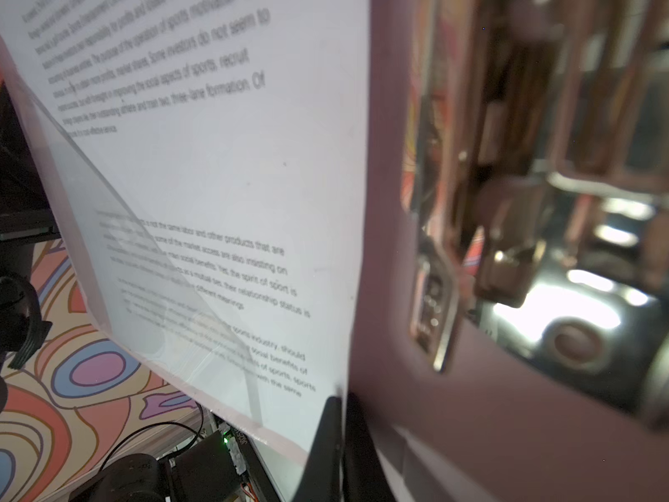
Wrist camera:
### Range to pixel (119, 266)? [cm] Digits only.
15.4

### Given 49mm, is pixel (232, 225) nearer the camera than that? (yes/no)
no

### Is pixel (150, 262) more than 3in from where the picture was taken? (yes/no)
yes

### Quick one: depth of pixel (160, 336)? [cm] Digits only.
15.6

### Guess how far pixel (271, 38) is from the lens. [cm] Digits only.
6.0

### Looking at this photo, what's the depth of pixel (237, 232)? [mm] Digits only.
91

